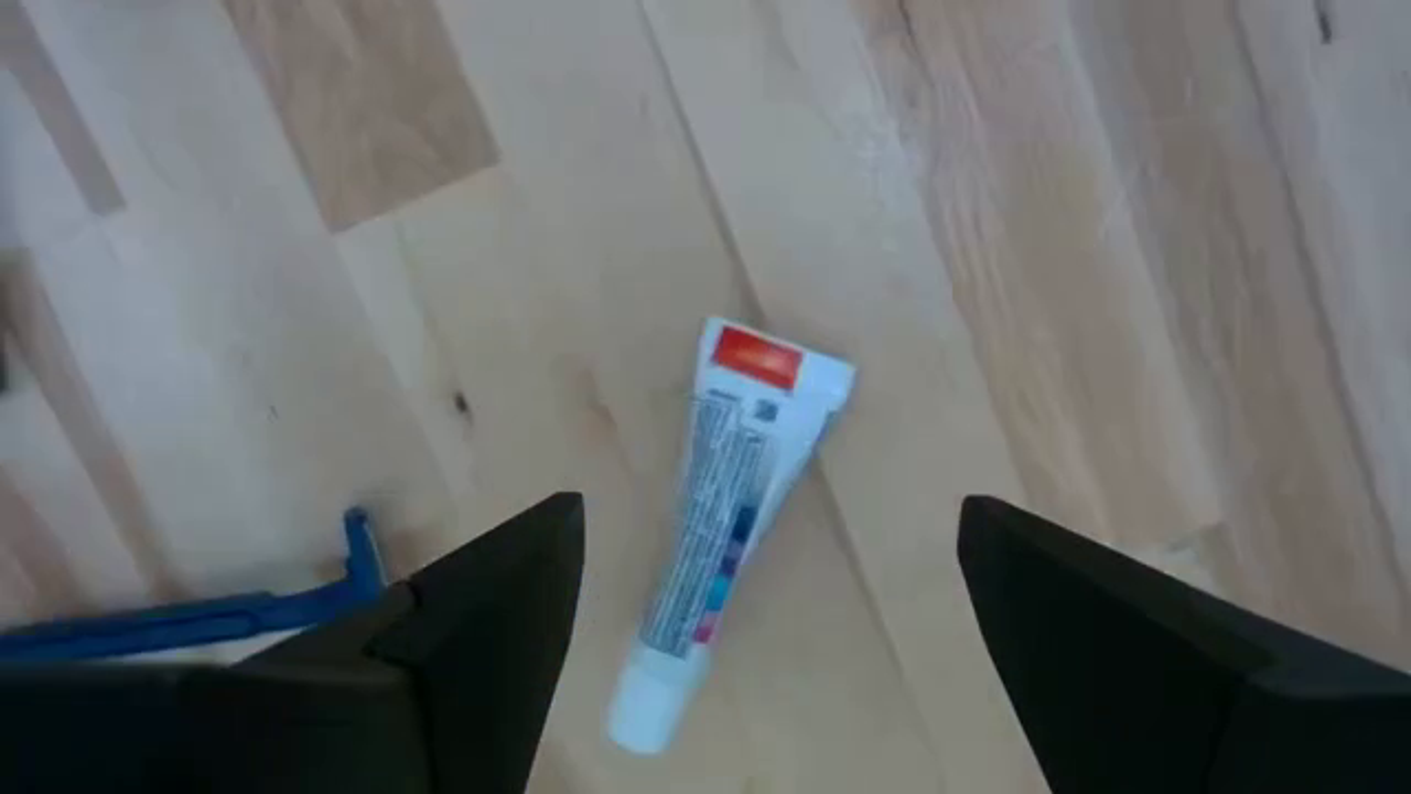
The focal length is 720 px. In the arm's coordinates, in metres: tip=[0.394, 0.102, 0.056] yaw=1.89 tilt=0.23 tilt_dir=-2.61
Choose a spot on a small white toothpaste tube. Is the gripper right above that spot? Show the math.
Small white toothpaste tube: at (772, 387)
Spot straight below the gripper: (766, 451)
Error right in the image ≈ 0.002 m
Error up in the image ≈ 0.014 m
Image right, in the arm's axes = (cos(yaw), sin(yaw)) = (cos(1.89), sin(1.89)) = (-0.314, 0.949)
Image up, in the arm's axes = (-sin(yaw), cos(yaw)) = (-0.949, -0.314)
Move = error right · image right + error up · image up = 0.002 · (-0.314, 0.949) + 0.014 · (-0.949, -0.314) = (-0.014, -0.002) m
Target = tip + move = (0.394, 0.102) + (-0.014, -0.002) = (0.380, 0.100) m
Length of the move = √((-0.014)² + (-0.002)²) = 0.014 m
Lined up (within 0.02 m)? 0.014 < 0.02, so yes
